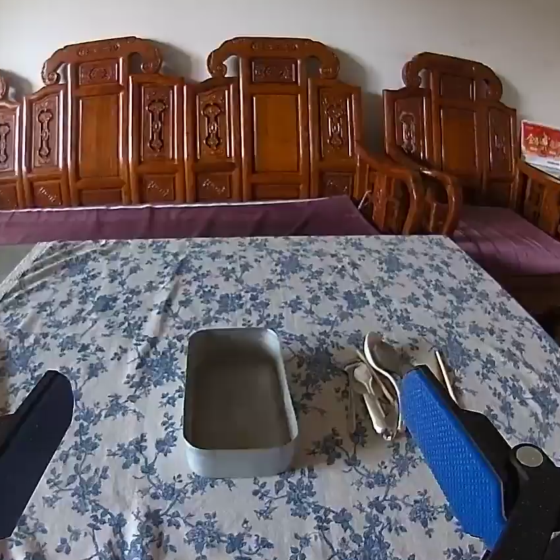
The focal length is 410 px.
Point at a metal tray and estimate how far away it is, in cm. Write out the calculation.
Location: (238, 418)
Edges: (184, 402), (291, 402)
Apparent size = 291 - 184 = 107 px
Actual size ~ 13.5 cm
Distance = focal length * actual size / apparent size = 410 * 13.5 / 107 = 51.7 cm
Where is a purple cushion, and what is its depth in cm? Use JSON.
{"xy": [499, 239], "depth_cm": 115.0}
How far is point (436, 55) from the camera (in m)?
1.41
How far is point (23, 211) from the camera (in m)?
1.49
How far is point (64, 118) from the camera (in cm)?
148.1
